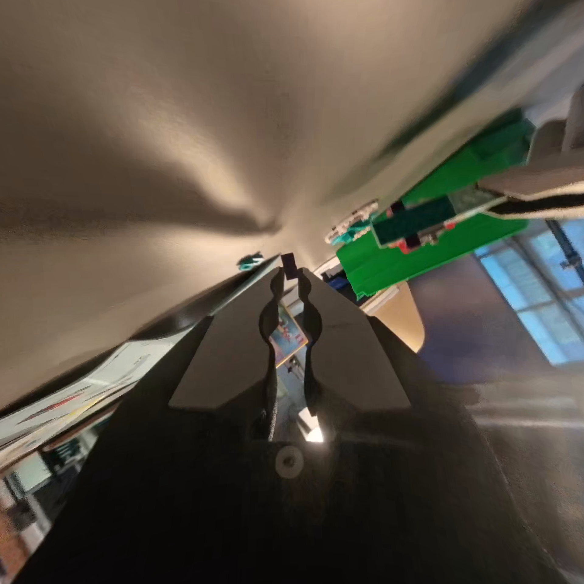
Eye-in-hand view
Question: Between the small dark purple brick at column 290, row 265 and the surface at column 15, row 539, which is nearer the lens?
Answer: The small dark purple brick at column 290, row 265, it seems.

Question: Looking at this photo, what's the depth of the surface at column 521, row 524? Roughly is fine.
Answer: Depth: 5 cm.

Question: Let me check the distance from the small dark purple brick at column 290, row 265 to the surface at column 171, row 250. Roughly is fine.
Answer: The distance is about 8 cm.

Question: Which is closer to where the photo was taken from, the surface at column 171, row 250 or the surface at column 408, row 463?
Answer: The surface at column 408, row 463 is nearer.

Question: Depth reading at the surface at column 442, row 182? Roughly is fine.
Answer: It's roughly 28 cm from the lens.

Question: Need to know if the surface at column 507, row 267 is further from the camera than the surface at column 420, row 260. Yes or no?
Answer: Yes

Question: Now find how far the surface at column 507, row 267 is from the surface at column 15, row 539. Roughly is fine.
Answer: Roughly 648 cm.

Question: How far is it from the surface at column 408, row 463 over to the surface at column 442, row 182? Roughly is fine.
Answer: Around 32 cm, point to point.

